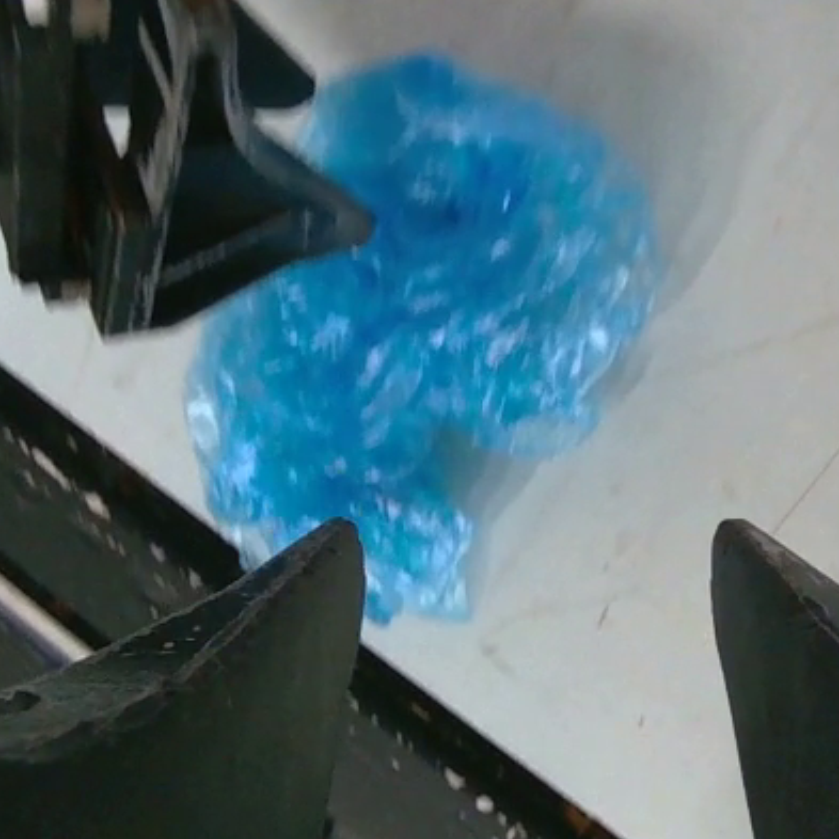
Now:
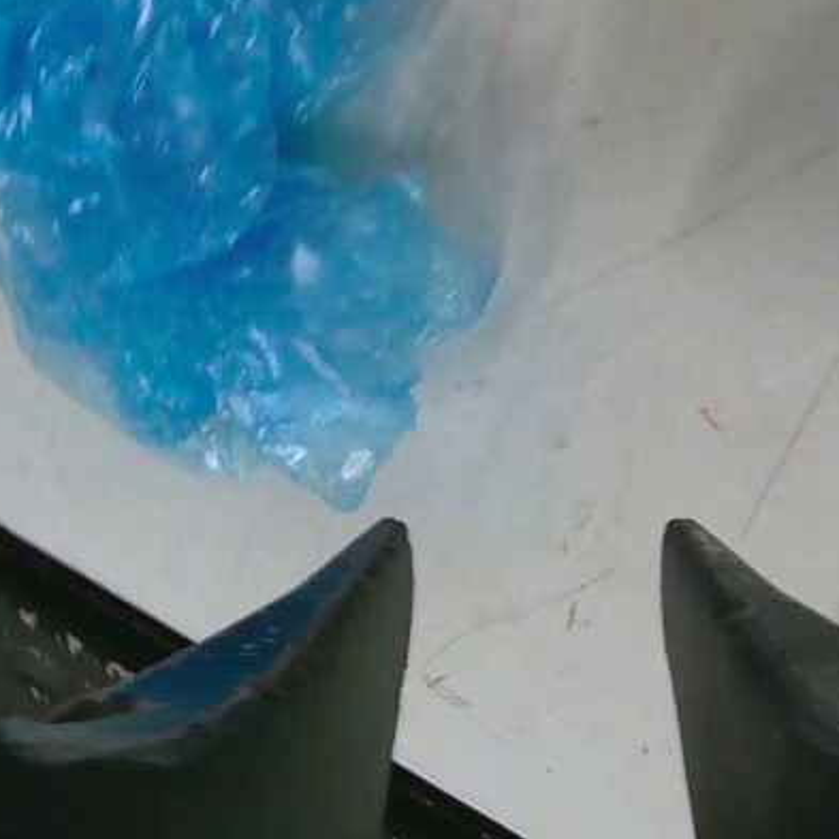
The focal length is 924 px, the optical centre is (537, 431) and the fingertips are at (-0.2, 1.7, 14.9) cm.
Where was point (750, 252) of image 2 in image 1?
[781, 374]
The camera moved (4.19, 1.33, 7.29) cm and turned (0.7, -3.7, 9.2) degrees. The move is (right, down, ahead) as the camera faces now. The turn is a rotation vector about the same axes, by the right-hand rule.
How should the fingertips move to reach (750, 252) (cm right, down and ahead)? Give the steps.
Match in image 1: (781, 374)
Lens distortion: small
Without the rotation = (781, 374) rotated by (-0.7, 3.7, -9.2) degrees = (834, 341)
Shift in y = 341 - 252 = 89 px
Pixels from centre = 341 - 431 = -90 px
Depth = (focal length * move down - pixels from centre * move ahead) / shift = (924 * 1.33 - (-90) * 7.29) / 89 = (1228.92 - (-656.1)) / 89 = 1885.02 / 89 = 21.2 cm
Right of the camera = (x - centre x) * depth / focal length = (750 - 537) * 21.2 / 924 = 4.9 cm
Down from the camera = (y - centre y) * depth / focal length = (252 - 431) * 21.2 / 924 = -4.1 cm
Offset = (right, down, depth) - fingertips = (4.9, -4.1, 21.2) - (-0.2, 1.7, 14.9) = (5.1, -5.8, 6.3) cm
Would the fingertips close on that exact spot? no
